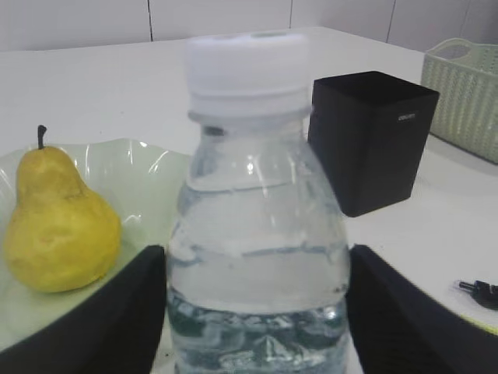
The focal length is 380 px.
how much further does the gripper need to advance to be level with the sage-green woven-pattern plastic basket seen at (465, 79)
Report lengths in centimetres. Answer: 31.9 centimetres
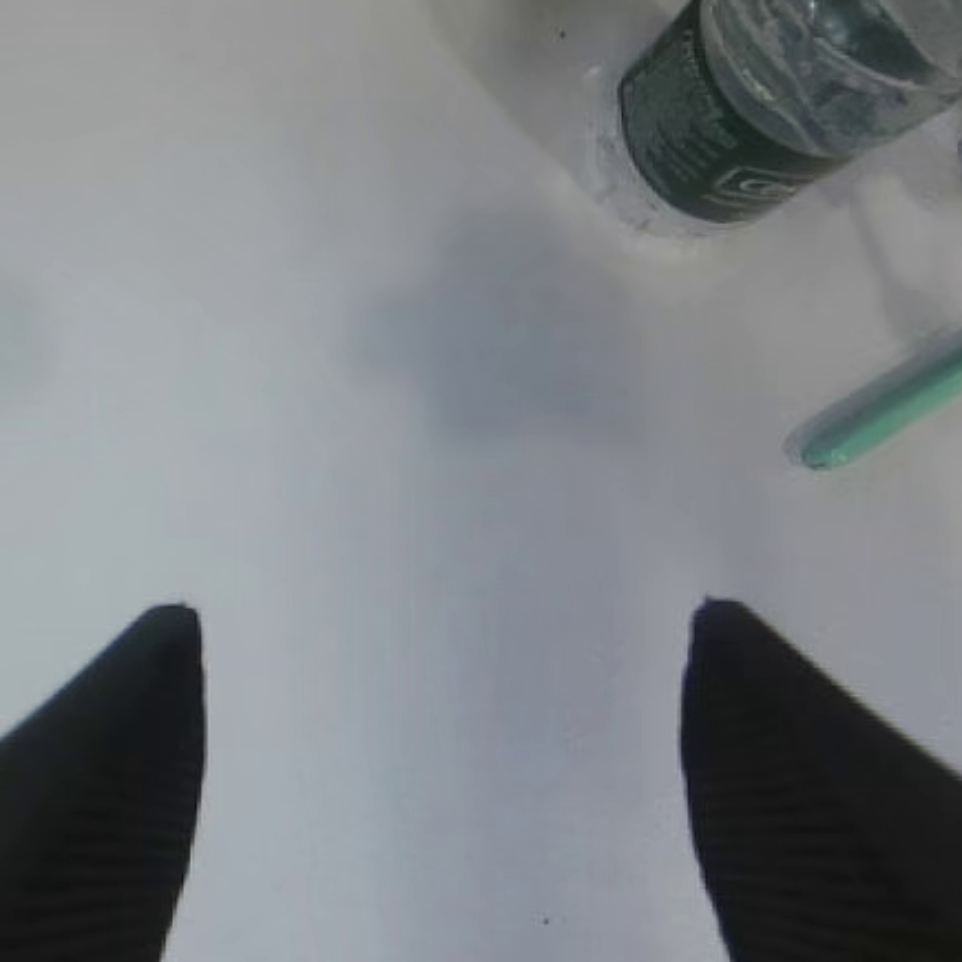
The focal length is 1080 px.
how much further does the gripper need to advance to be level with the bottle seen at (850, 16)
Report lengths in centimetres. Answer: 13.4 centimetres
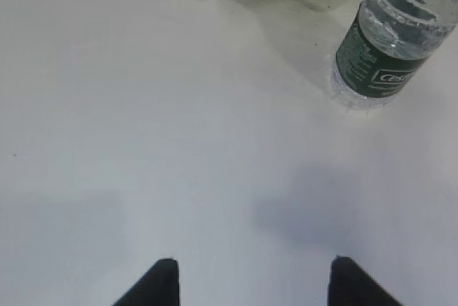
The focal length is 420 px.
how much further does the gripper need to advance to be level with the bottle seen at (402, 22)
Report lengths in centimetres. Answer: 17.2 centimetres
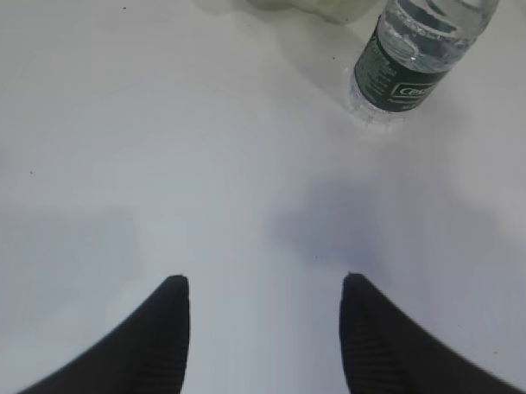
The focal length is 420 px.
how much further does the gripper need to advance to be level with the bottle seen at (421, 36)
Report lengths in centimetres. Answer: 17.2 centimetres
